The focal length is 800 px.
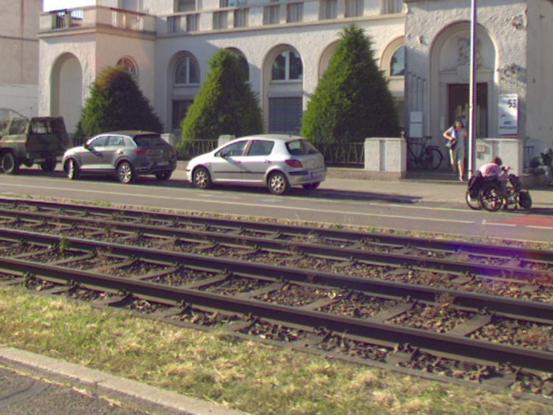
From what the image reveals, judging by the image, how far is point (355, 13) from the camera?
3156 cm

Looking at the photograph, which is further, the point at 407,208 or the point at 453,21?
the point at 453,21

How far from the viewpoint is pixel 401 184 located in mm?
24125

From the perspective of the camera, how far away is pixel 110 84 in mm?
32307

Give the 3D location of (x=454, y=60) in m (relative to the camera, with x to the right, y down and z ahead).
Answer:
(5.66, -4.60, 25.85)

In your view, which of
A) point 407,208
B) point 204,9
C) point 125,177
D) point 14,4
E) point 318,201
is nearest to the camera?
point 407,208

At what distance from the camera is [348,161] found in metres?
25.6

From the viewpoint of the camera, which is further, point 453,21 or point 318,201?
point 453,21

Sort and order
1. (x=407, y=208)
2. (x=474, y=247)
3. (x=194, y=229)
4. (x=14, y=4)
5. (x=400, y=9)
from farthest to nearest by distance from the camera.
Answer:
1. (x=14, y=4)
2. (x=400, y=9)
3. (x=407, y=208)
4. (x=194, y=229)
5. (x=474, y=247)

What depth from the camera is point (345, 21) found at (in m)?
31.5

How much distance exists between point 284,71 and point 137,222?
21726 millimetres

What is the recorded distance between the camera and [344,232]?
39.2 ft

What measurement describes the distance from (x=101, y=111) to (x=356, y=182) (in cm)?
1248

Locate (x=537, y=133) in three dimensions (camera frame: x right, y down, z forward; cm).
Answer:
(791, -225, 2523)

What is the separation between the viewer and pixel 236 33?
3447 cm

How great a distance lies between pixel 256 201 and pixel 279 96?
619 inches

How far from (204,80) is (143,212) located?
21.9 m

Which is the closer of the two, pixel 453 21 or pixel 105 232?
pixel 105 232

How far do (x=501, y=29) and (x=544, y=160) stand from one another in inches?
159

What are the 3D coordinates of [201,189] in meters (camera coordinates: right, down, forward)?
(-2.11, -0.50, 22.47)

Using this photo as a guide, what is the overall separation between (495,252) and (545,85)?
17331 millimetres

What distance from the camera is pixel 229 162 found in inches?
864

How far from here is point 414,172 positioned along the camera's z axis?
82.8 ft
